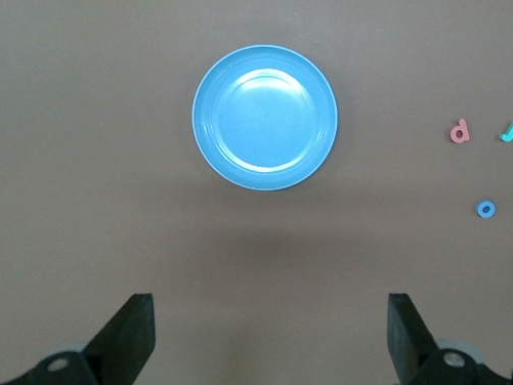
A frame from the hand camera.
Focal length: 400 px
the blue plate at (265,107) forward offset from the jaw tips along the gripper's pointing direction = 39.8 cm.
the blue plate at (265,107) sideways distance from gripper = Left 3.4 cm.
